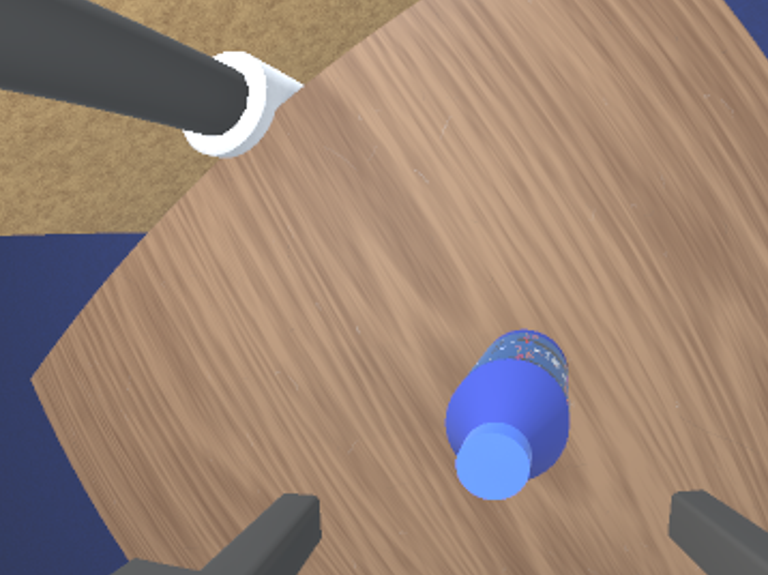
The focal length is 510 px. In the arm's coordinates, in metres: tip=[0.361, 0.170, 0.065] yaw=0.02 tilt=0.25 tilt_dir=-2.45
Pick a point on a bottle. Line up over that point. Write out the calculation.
Bottle: at (505, 408)
Going straight down, the gripper lands at: (529, 403)
Error right in the picture ≈ -0.010 m
Error up in the picture ≈ -0.001 m
Picture right, in the arm's axes = (cos(yaw), sin(yaw)) = (cos(0.02), sin(0.02)) = (1.000, 0.020)
Picture up, in the arm's axes = (-sin(yaw), cos(yaw)) = (-0.020, 1.000)
Move = error right × picture right + error up × picture up = -0.010 × (1.000, 0.020) + (-0.001) × (-0.020, 1.000) = (-0.010, -0.001) m
Goal = tip + move = (0.361, 0.170) + (-0.010, -0.001) = (0.351, 0.169) m
Length of the move = √((-0.010)² + (-0.001)²) = 0.010 m
Lined up to begin with (within 0.02 m)? 0.010 < 0.02, so yes
